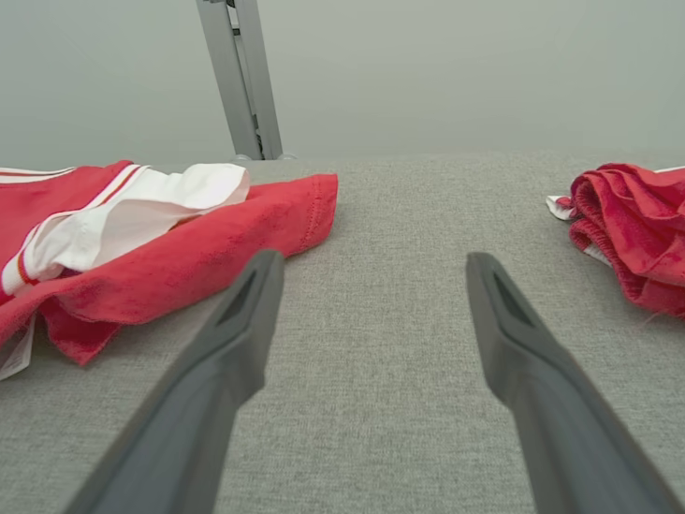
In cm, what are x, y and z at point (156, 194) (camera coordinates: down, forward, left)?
(-4.3, 31.5, 12.6)

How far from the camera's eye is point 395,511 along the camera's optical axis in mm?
171

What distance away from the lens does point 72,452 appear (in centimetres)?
19.8

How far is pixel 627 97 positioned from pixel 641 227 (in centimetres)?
53.3

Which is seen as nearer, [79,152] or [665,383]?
[665,383]

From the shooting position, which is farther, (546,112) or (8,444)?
(546,112)

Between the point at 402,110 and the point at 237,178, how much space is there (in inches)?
17.65

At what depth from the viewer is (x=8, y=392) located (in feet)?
0.733

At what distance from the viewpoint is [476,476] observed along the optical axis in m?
0.177

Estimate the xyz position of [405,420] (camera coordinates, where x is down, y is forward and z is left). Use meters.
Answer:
(0.068, 0.197, -0.026)

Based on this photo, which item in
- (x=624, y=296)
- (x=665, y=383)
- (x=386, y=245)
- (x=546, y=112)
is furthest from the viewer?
(x=546, y=112)

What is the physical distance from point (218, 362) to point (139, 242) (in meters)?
0.183

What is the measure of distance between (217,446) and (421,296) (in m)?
0.188

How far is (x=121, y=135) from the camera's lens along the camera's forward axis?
0.735 m

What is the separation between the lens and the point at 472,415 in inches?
7.70

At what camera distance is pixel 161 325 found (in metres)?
0.248

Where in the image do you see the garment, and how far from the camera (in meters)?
(69, 257), 0.234 meters

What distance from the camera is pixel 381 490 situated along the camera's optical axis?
0.581ft
